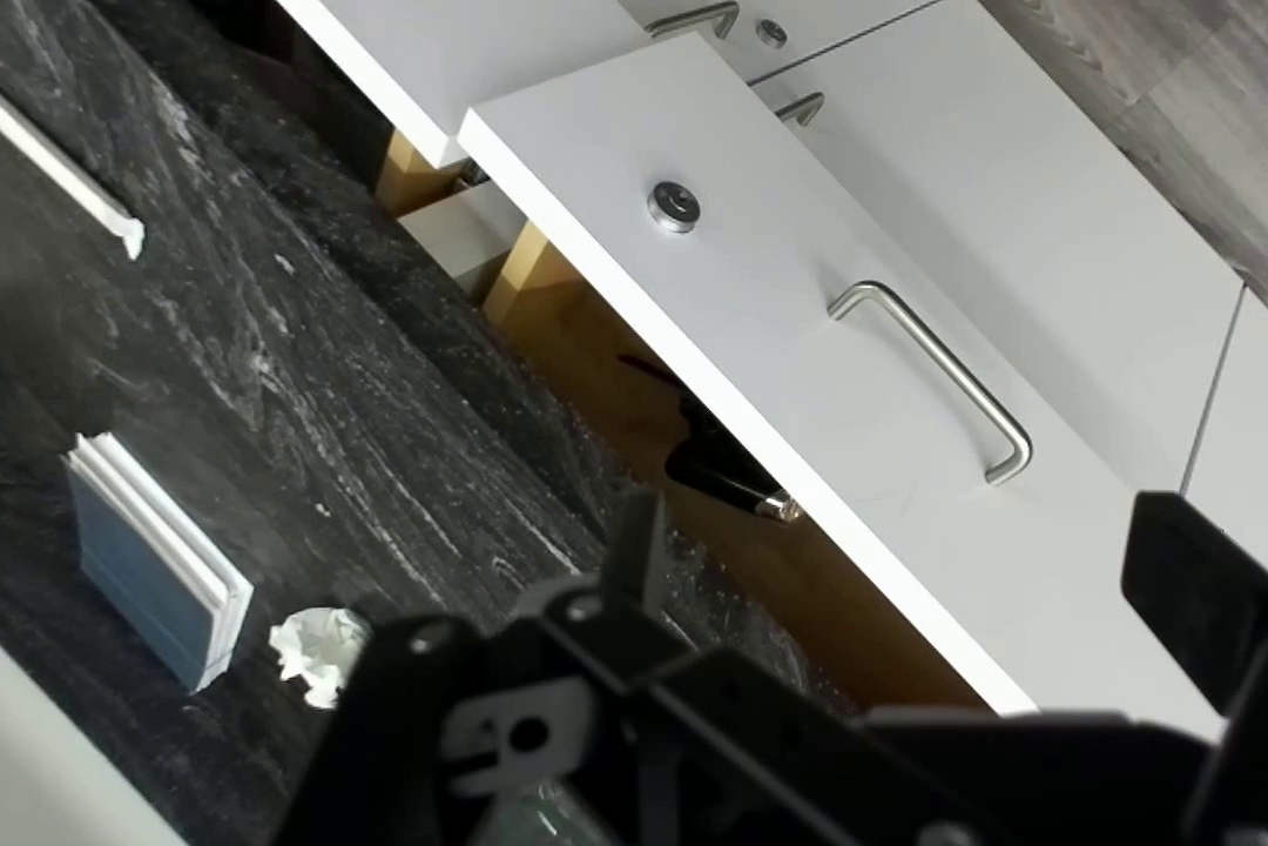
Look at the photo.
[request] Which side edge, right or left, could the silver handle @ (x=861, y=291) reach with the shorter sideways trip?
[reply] right
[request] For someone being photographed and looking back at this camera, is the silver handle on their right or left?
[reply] left
